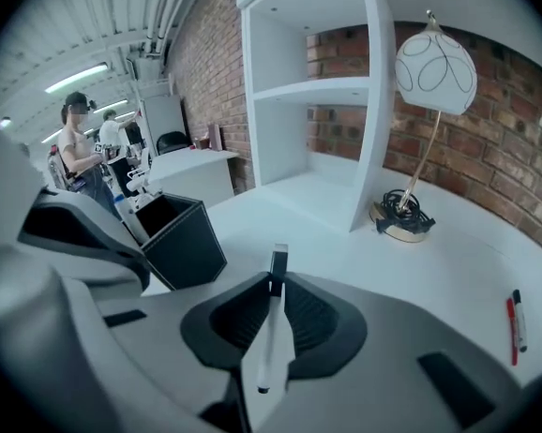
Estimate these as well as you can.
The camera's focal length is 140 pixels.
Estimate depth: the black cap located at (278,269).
4.6 in.
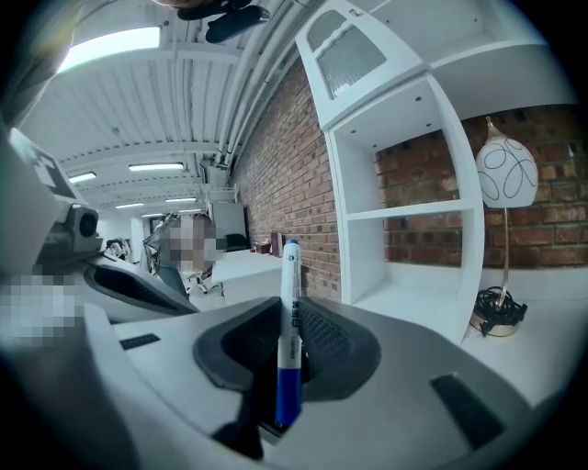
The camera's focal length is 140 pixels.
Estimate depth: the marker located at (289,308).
4.1 in.
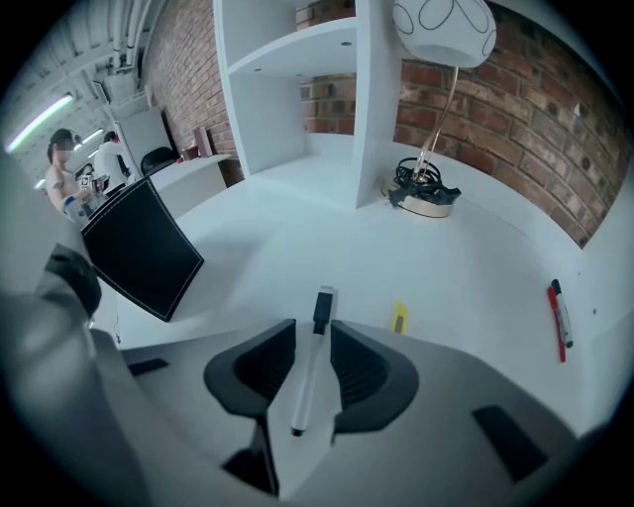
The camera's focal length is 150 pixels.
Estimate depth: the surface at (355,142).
6.4 in.
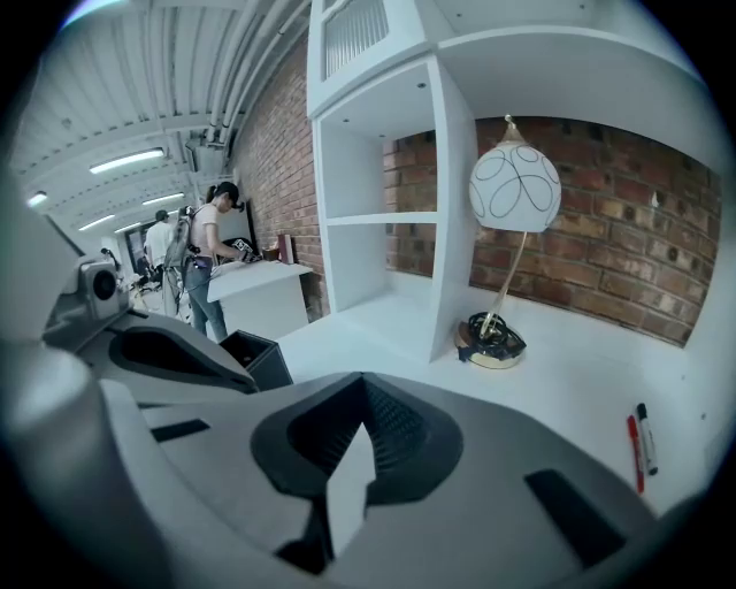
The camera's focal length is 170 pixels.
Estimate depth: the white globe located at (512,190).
5.8 in.
